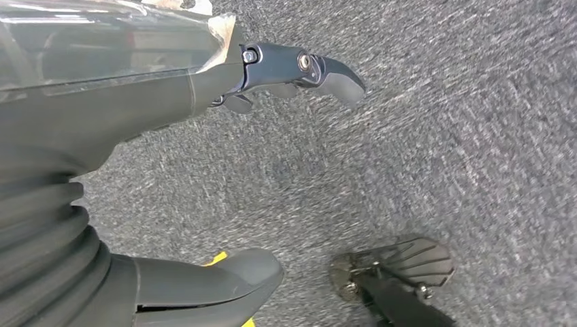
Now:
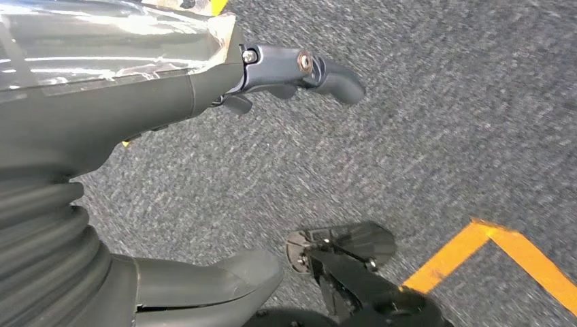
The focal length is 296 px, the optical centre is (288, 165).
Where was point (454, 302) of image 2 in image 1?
out of view
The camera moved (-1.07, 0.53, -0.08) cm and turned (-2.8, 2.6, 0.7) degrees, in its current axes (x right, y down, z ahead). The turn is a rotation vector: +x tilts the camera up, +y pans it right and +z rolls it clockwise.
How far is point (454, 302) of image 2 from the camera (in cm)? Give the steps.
Match in image 1: out of view, so can't triangulate
Estimated depth ≈ 46.8 cm
